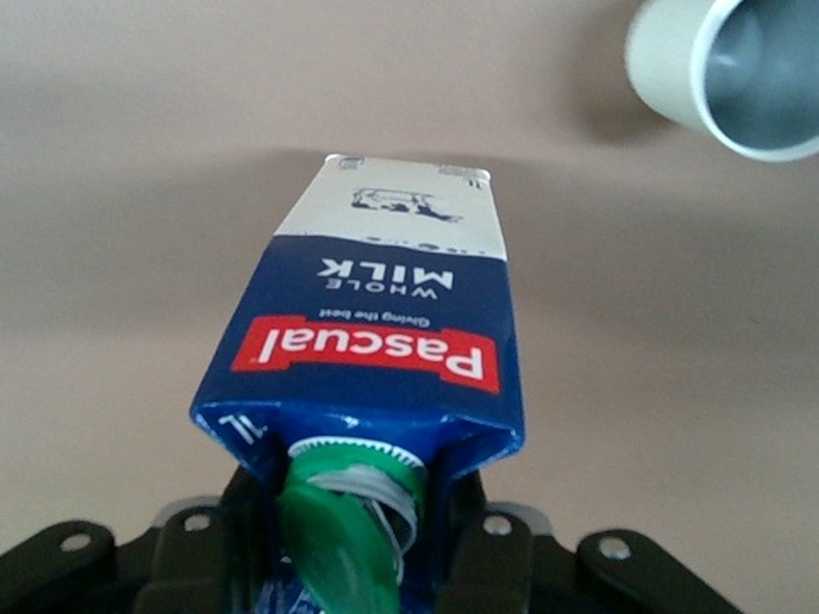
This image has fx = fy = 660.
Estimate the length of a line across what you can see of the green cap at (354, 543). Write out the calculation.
Real size ~ 2.3 cm
Endpoints: (281, 532), (394, 550)
Size in pixels = sqrt((394 - 281)**2 + (550 - 532)**2) = 114 px
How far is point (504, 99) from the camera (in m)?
0.37
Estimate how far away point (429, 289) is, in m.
0.17
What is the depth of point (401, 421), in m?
0.12
